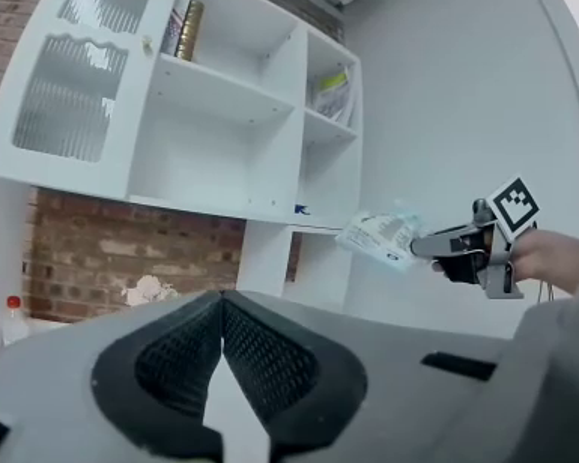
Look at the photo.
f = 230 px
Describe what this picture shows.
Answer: A hand-held gripper with a square black-and-white marker holds a pale blue and white packet near a white shelving unit, with a brick wall behind and another gripper's dark jaws in the foreground.
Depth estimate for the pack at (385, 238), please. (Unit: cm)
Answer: 37.3 centimetres
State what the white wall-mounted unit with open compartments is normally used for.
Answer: Storing or displaying items
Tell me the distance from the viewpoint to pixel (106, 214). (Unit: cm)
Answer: 55.1 centimetres
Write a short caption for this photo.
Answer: Gripper holding a packet beside white shelves
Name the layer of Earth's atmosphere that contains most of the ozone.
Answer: The stratosphere
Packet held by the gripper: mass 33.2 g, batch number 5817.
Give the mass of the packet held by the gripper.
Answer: 33.2 g
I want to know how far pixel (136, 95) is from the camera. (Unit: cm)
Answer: 30.5 centimetres
